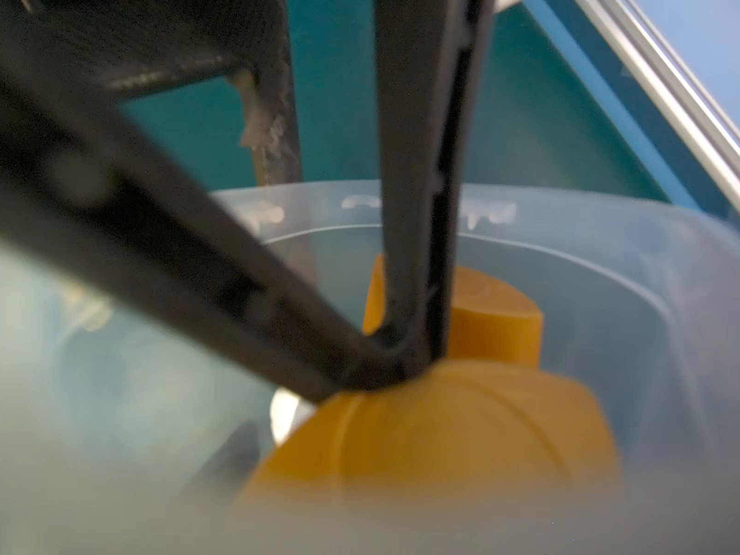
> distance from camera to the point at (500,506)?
roughly 20.2 cm
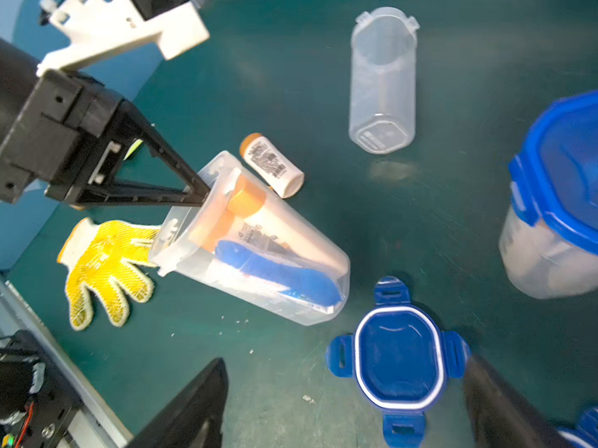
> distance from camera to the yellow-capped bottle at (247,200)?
roughly 20.1 cm
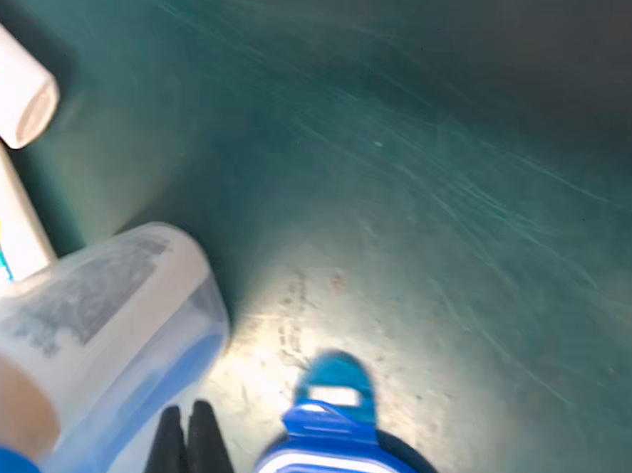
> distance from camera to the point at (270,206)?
roughly 19.7 cm
